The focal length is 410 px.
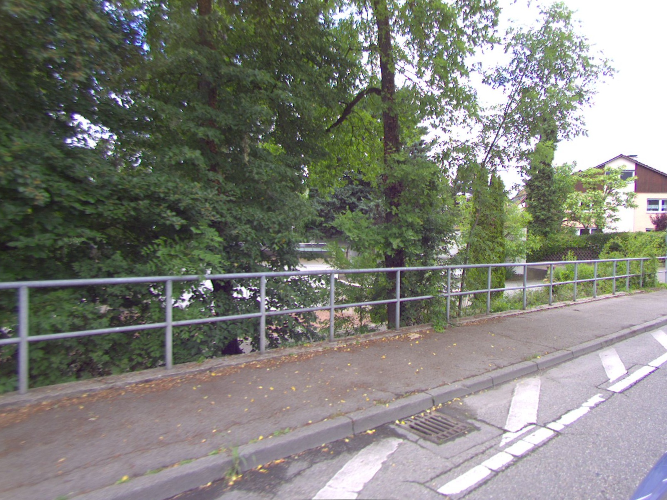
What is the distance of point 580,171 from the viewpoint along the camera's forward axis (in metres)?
33.2

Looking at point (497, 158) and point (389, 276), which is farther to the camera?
point (497, 158)

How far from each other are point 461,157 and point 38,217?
6275 mm

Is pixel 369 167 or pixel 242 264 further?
pixel 369 167

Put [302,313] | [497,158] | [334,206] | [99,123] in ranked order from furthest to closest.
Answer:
1. [334,206]
2. [302,313]
3. [497,158]
4. [99,123]

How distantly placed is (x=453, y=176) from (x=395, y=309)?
8.64 ft

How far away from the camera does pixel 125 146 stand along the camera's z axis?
22.3ft

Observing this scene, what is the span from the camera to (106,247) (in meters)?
5.09

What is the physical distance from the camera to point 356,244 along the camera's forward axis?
672cm

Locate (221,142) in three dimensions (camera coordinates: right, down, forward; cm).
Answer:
(-163, -152, 611)

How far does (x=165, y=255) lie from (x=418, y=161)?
4.66m

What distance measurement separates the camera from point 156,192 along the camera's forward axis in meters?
4.69

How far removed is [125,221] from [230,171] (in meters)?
1.94

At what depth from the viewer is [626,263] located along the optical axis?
523 inches

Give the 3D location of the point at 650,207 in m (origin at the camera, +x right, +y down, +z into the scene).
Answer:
(28.55, -3.65, 36.27)

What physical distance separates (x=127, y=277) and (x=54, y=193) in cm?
100

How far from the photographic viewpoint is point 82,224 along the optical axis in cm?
482

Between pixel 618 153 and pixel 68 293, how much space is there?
4400 cm

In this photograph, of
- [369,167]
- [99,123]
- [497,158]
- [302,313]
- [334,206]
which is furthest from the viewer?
[334,206]

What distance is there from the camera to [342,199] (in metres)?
26.6

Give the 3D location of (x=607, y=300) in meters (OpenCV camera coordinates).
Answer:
(6.88, 1.22, 10.15)

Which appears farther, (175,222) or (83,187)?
(175,222)

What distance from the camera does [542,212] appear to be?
29944 mm
